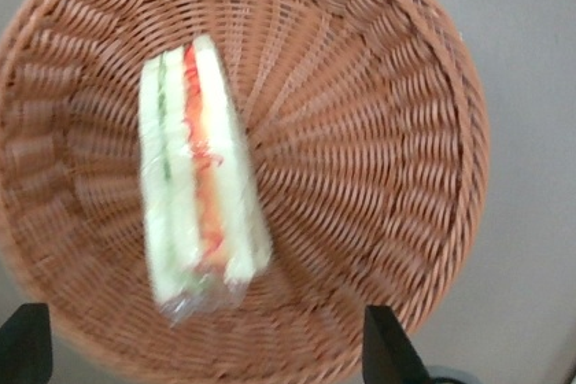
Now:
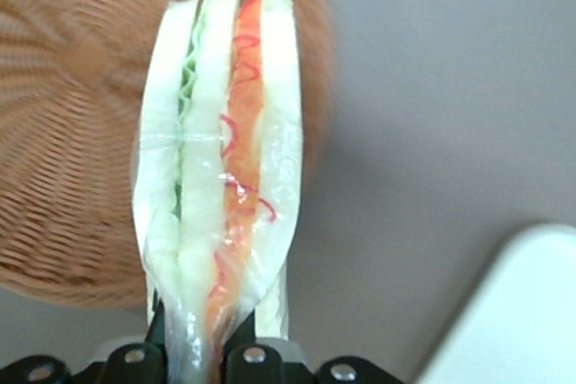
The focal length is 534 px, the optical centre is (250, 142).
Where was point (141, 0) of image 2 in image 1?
[283, 101]
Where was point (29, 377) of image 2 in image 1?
on the gripper
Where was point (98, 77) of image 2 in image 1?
hidden
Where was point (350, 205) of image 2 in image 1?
[471, 287]
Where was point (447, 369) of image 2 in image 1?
out of view
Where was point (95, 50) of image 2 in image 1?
hidden
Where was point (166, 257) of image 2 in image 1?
moved
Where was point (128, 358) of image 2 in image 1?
on the gripper
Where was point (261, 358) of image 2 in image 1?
on the gripper
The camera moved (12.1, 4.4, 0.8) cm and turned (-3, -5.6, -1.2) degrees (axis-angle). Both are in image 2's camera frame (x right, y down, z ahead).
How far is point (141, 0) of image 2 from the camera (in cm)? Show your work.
Match in image 1: (283, 101)
Lens distortion: small
Corrected for the turn = (283, 101) rotated by (3, 5.6, 1.2) degrees = (337, 73)
Parallax in x = 337 - 141 = 196 px
Pixels from centre = 337 - 250 = 87 px
Depth = (focal length * move right - pixels from centre * move ahead) / parallax = (534 * 12.1 - 87 * 0.8) / 196 = (6461.4 - 69.6) / 196 = 6391.8 / 196 = 32.6 cm
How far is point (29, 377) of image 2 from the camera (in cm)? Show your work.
Match in image 1: it moves with the camera, so can't triangulate
Depth by eye ≈ 10.6 cm
